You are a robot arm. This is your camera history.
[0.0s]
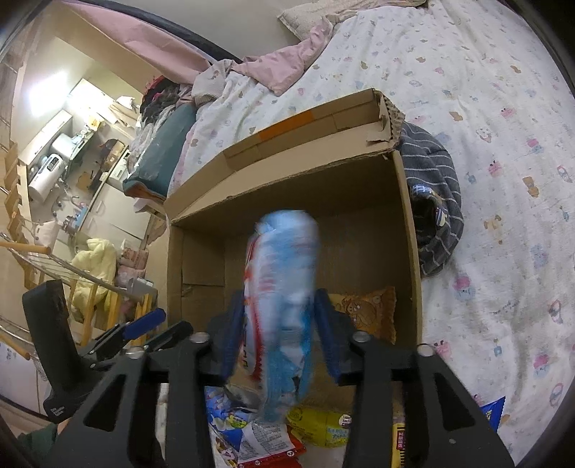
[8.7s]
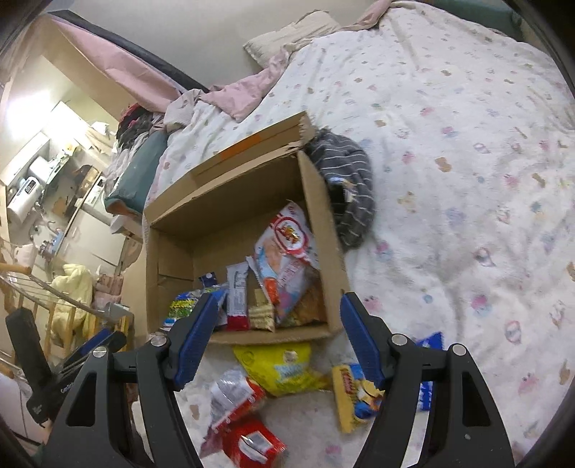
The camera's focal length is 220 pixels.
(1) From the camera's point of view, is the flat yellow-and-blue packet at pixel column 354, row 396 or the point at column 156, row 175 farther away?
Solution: The point at column 156, row 175
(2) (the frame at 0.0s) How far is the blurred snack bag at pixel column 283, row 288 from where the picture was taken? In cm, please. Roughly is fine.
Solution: 10 cm
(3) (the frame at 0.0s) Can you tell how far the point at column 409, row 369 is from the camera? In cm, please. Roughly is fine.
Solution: 6 cm
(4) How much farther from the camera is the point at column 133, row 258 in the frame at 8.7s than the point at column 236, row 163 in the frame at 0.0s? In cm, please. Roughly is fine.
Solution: 164 cm
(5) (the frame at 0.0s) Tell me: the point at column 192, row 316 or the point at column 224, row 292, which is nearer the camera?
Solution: The point at column 192, row 316
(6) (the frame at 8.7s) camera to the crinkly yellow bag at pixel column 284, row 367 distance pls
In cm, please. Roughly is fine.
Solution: 18 cm
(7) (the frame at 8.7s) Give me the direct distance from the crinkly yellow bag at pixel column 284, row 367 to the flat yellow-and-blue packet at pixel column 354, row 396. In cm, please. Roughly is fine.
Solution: 8 cm
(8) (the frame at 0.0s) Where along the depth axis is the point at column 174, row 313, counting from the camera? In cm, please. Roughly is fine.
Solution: 26 cm
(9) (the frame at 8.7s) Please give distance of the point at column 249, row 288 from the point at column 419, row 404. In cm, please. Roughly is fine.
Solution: 27 cm
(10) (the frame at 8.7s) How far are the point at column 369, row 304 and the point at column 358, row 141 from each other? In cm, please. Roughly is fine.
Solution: 27 cm
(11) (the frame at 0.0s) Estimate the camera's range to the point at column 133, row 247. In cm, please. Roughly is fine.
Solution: 204 cm
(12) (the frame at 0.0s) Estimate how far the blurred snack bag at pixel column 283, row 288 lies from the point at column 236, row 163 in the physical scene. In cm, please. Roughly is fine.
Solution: 35 cm
